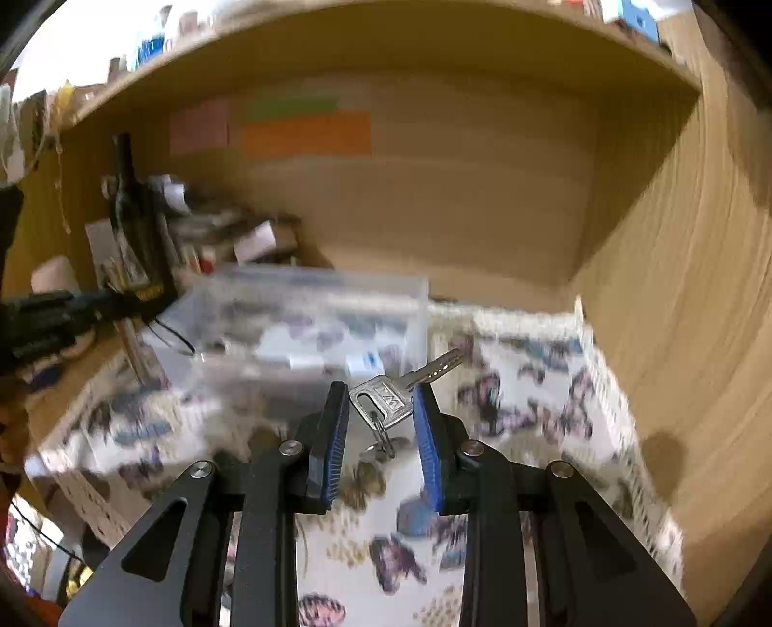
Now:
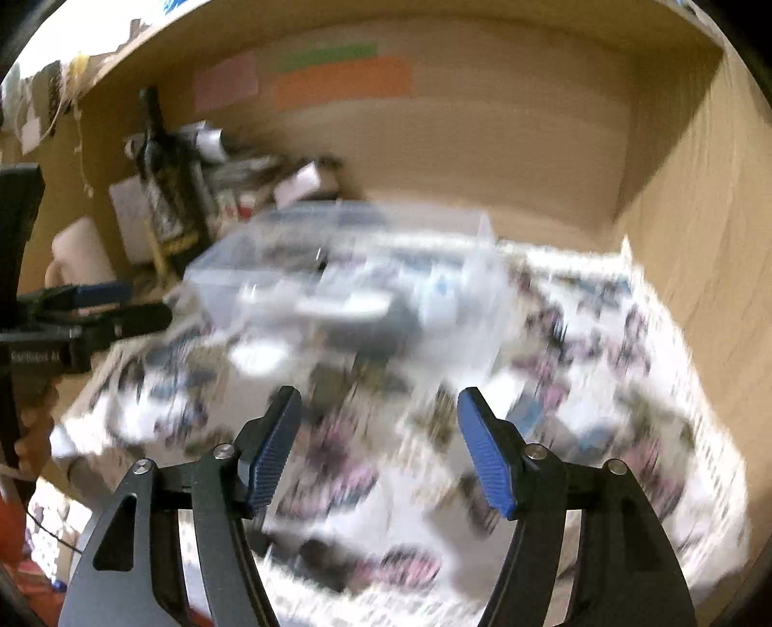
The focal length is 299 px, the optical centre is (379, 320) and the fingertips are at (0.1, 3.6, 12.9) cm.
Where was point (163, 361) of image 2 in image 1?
[127, 409]
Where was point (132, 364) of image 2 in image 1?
[100, 408]
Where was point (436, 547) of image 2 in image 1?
[346, 595]
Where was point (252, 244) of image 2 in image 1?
[212, 298]
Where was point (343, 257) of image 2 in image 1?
[293, 317]
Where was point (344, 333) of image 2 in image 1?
[282, 399]
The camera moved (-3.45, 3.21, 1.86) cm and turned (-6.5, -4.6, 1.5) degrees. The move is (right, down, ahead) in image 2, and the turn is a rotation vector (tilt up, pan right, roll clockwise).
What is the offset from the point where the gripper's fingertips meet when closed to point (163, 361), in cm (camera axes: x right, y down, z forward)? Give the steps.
Match in image 1: (127, 409)
Lens distortion: too large to triangulate
Estimated depth ≈ 21.5 cm
Right of the camera ≈ -19.3 cm
Down from the camera ≈ 3.7 cm
Offset = (right, down, depth) - fingertips = (-19.3, 3.7, 21.5) - (0.1, 3.6, 12.9) = (-19.4, 0.1, 8.6) cm
Between the fingers? no
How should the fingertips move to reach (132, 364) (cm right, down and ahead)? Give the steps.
Match in image 1: (100, 408)
Lens distortion: too large to triangulate
Estimated depth ≈ 21.1 cm
Right of the camera ≈ -23.6 cm
Down from the camera ≈ 4.2 cm
Offset = (right, down, depth) - fingertips = (-23.6, 4.2, 21.1) - (0.1, 3.6, 12.9) = (-23.7, 0.6, 8.2) cm
Between the fingers? no
